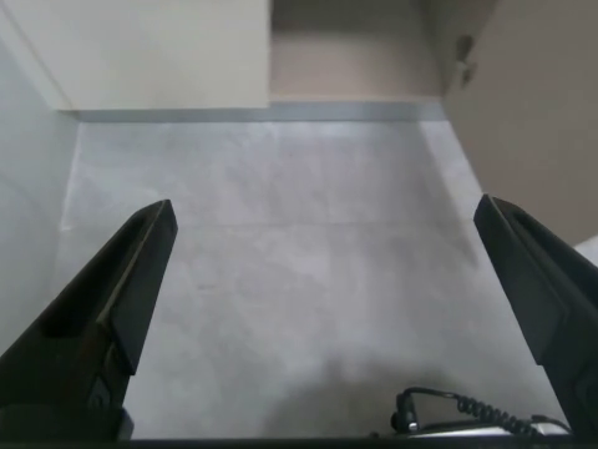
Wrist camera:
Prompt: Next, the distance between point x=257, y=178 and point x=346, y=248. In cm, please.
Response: 24.2

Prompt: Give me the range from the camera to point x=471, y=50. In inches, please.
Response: 28.8

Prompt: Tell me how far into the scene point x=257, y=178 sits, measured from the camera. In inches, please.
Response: 34.4

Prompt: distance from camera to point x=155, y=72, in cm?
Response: 72.4

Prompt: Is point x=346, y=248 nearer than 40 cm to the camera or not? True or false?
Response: False

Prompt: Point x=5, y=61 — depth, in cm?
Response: 63.8

